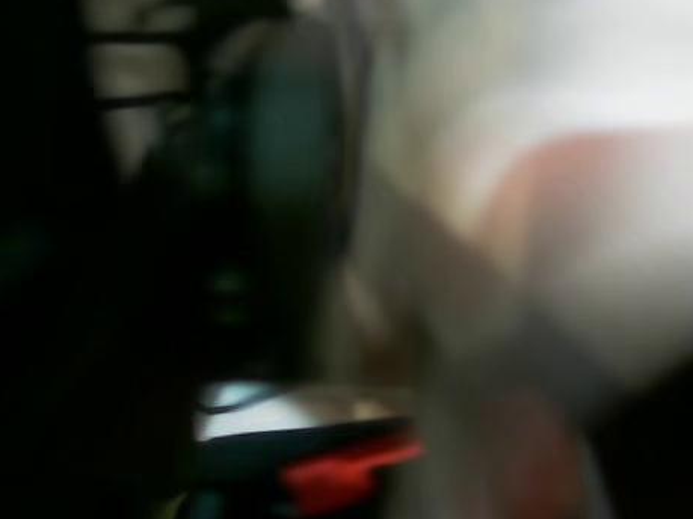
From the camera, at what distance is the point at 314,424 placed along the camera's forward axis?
21.3 cm

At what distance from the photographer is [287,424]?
214mm

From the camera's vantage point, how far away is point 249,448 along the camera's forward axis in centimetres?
21.6

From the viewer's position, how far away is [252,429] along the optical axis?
214mm

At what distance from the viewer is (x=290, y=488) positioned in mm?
214

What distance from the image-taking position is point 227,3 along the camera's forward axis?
0.13 m
